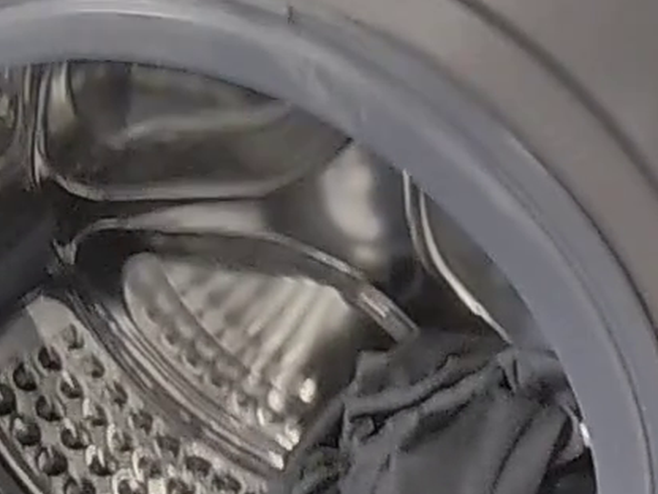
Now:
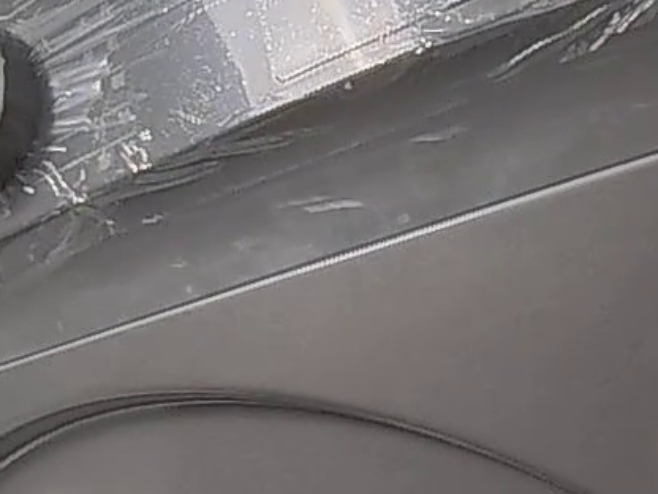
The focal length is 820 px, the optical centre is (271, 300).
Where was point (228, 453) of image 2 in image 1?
out of view
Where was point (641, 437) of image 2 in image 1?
out of view
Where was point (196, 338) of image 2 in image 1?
out of view
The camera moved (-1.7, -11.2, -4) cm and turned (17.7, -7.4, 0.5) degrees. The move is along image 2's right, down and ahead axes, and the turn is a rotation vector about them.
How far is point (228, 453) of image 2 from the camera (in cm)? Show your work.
Match in image 1: out of view, so can't triangulate
Depth ~ 25.1 cm
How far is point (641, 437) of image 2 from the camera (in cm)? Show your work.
Match in image 1: out of view, so can't triangulate
Depth ~ 18.7 cm
